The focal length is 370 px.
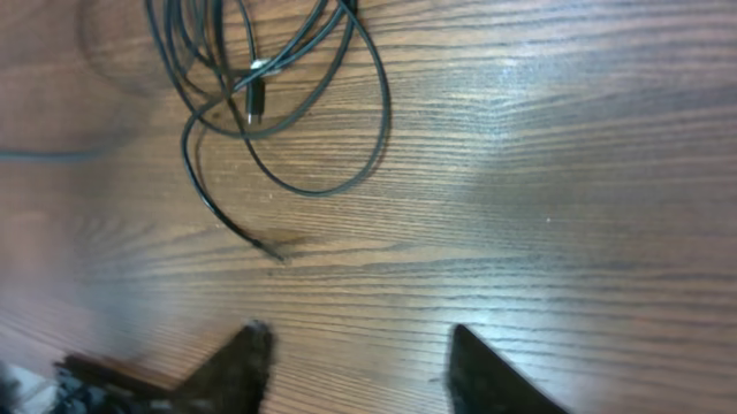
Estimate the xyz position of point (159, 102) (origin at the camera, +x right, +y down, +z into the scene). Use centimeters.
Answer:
(-17.6, -8.8, 31.8)

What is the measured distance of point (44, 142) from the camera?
405 mm

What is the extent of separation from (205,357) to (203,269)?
103 millimetres

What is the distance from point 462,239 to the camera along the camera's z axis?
0.238m

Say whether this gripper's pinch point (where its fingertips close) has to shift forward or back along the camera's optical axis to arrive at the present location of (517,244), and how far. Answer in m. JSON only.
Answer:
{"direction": "forward", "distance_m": 0.130}

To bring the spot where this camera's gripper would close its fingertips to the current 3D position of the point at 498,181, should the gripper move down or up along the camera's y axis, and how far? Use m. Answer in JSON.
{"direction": "up", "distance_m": 0.049}

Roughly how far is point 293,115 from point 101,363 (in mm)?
450

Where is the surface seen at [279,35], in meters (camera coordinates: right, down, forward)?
(-0.059, -0.117, 0.255)

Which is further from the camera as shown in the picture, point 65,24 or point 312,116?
point 65,24

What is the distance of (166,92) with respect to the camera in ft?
1.023

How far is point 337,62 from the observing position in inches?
9.56

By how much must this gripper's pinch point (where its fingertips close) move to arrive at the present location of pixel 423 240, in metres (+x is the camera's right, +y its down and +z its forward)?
(0.039, -0.011, 0.155)

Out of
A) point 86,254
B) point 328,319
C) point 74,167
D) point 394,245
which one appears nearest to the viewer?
point 394,245

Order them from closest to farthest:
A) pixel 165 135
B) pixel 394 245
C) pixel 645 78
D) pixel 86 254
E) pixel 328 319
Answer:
pixel 645 78, pixel 394 245, pixel 328 319, pixel 165 135, pixel 86 254

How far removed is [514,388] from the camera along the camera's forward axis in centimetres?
6.4

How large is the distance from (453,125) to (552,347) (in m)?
0.151

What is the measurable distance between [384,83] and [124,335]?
42.7cm

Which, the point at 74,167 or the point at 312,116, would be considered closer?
the point at 312,116

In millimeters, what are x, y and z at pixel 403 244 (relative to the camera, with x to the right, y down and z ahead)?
(26, 27, 257)

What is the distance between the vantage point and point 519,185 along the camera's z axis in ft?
0.709

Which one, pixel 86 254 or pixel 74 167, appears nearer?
pixel 74 167

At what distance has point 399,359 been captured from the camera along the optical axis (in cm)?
28.2

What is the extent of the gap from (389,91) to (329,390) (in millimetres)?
251

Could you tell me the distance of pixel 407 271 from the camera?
26.0 centimetres

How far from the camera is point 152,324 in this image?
408 mm

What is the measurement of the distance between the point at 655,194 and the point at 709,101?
4.8 cm

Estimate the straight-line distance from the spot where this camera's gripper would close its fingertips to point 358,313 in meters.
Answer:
0.198
